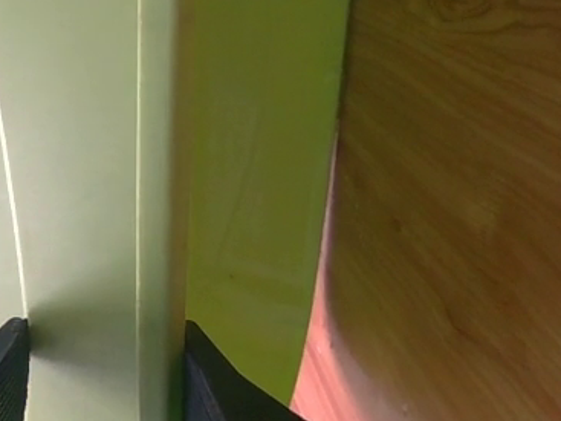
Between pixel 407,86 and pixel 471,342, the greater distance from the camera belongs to pixel 407,86.
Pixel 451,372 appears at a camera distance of 27.7 cm.
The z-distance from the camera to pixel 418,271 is 30.2 cm.
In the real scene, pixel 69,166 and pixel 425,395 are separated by 21.6 cm, point to point.
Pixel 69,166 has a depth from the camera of 12.8 cm.
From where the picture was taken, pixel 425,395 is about 29.7 cm away.
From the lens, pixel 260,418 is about 8.9 cm away.
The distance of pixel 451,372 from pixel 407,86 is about 12.2 cm.
